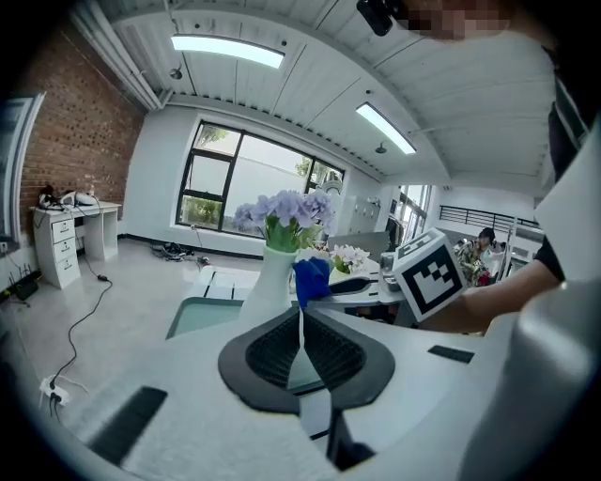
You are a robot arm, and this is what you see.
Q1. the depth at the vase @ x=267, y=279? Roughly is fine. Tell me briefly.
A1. The vase @ x=267, y=279 lies at roughly 0.2 m from the camera.

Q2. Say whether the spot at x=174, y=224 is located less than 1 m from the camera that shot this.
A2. No

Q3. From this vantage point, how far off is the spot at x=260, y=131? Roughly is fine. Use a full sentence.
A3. From the lens, the spot at x=260, y=131 is about 2.4 m away.

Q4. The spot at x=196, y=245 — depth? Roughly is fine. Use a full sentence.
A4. The range from the camera to the spot at x=196, y=245 is 2.3 m.

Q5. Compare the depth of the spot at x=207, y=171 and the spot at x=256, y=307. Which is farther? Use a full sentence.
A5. Given the spot at x=207, y=171 and the spot at x=256, y=307, the farther one from the lens is the spot at x=207, y=171.

